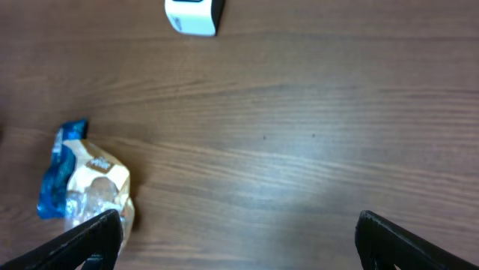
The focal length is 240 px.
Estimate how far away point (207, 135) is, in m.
0.424
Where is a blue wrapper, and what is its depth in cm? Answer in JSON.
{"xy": [72, 131], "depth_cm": 46.2}
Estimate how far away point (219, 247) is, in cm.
38.1
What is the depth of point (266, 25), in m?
0.443
